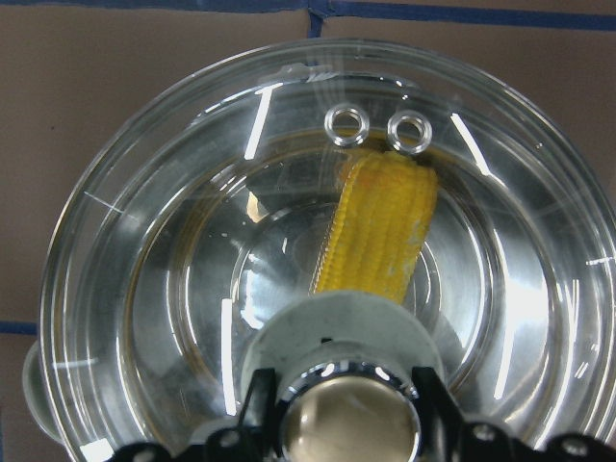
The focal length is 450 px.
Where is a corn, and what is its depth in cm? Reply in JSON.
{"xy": [388, 199], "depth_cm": 22.7}
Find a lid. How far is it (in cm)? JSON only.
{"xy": [191, 231], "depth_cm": 24.2}
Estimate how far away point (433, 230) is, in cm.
27.0
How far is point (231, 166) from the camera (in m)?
0.221
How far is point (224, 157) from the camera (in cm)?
21.1
